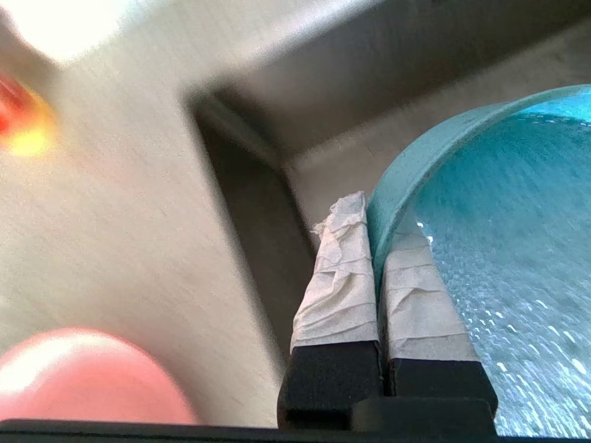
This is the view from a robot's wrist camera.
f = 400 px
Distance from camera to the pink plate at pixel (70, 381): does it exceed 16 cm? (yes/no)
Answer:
yes
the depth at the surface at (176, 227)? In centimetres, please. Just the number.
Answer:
30
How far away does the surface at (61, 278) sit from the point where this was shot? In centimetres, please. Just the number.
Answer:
32
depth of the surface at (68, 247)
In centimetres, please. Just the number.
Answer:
33
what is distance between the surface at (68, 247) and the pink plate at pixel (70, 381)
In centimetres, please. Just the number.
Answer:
10
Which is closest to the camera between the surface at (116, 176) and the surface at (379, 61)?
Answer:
surface at (116, 176)
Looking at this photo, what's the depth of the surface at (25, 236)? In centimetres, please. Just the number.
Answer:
34
